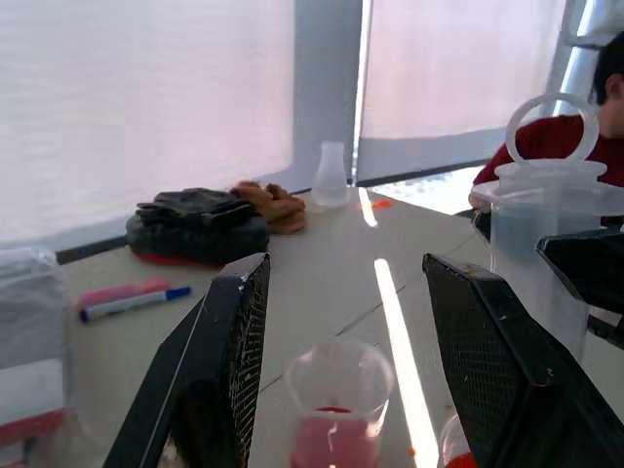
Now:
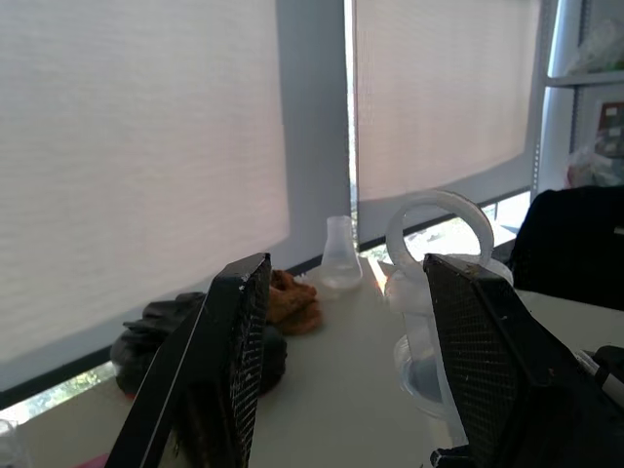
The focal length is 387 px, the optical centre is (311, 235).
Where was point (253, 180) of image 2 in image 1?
[261, 104]
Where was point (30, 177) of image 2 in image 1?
[64, 74]
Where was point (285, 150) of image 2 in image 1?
[294, 79]
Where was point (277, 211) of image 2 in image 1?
[282, 136]
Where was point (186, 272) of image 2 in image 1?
[194, 181]
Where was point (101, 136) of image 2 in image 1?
[126, 45]
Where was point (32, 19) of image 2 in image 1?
out of view
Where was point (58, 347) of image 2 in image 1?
[82, 228]
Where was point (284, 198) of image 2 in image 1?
[289, 125]
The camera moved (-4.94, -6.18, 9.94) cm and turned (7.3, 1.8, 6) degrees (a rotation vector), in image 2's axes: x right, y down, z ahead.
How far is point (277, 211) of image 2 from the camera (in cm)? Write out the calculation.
Same point in image 1: (282, 136)
Lens distortion: small
Corrected for the turn = (282, 136) rotated by (-7.3, -1.8, -6) degrees = (263, 191)
Parallax in y = 191 - 211 = -20 px
Pixels from centre = 191 - 235 = -44 px
Depth = (focal length * move down - pixels from centre * move ahead) / parallax = (387 * (-6.18) - (-44) * 9.94) / (-20) = (-2391.66 - (-437.36)) / (-20) = -1954.3 / (-20) = 97.7 cm
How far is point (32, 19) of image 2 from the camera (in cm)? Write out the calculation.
Same point in image 1: out of view, so can't triangulate
Depth by eye: about 57.1 cm
